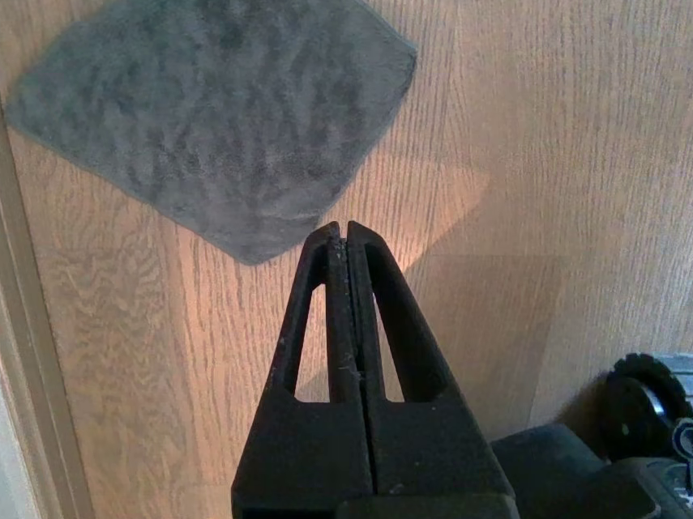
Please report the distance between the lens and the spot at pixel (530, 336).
approximately 54.8 centimetres
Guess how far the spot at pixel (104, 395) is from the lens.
approximately 53.7 centimetres
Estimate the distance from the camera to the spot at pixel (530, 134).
approximately 46.5 centimetres
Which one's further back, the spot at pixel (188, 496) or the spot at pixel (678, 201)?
the spot at pixel (188, 496)
